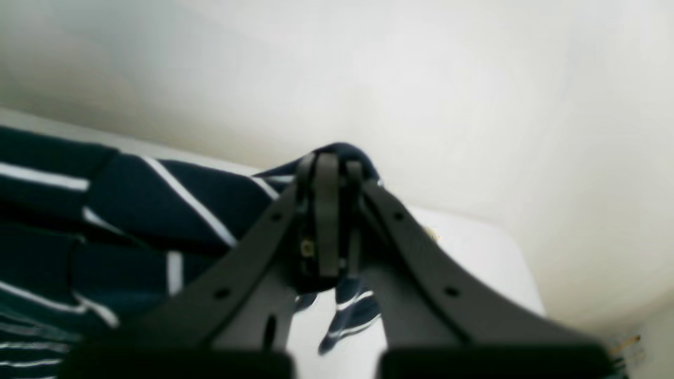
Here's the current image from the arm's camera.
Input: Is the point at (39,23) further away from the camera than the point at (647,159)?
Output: nope
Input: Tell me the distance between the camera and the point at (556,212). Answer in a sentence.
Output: From the viewpoint of this photo, the point at (556,212) is 655 millimetres away.
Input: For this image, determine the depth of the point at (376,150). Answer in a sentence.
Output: Looking through the camera, the point at (376,150) is about 565 millimetres away.
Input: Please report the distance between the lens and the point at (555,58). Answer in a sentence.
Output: Looking through the camera, the point at (555,58) is about 434 millimetres away.
